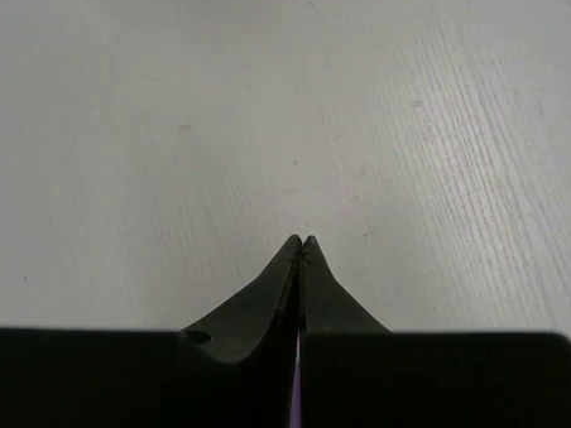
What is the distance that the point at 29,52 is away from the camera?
0.36 meters

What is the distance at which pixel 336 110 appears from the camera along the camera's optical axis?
0.32 metres

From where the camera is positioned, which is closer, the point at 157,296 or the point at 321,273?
the point at 321,273

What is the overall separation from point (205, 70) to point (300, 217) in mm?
118

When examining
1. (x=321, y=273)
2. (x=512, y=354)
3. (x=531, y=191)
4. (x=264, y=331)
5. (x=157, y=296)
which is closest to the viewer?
(x=512, y=354)

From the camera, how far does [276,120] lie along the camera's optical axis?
32.4cm

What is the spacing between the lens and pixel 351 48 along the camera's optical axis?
0.32m

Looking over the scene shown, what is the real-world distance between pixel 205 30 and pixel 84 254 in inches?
6.76

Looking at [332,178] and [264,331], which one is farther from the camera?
[332,178]

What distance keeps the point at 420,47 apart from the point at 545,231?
5.52 inches

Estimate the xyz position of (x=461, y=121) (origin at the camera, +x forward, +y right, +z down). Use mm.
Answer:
(303, 111, -58)

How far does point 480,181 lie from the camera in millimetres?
301

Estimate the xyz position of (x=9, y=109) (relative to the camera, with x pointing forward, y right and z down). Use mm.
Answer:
(357, -193, -74)

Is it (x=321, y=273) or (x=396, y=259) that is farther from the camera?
(x=396, y=259)

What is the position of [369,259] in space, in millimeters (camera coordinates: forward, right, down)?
(311, 53, 29)

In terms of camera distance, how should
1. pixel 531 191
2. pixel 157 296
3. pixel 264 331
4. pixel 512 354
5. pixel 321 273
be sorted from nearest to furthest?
1. pixel 512 354
2. pixel 264 331
3. pixel 321 273
4. pixel 531 191
5. pixel 157 296

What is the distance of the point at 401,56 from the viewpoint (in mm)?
311

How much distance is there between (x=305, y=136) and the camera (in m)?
0.32

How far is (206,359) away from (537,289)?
30.0 centimetres

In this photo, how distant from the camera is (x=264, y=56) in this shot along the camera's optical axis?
326 mm

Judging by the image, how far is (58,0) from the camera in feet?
1.16

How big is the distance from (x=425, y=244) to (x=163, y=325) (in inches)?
7.03

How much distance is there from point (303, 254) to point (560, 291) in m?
0.23
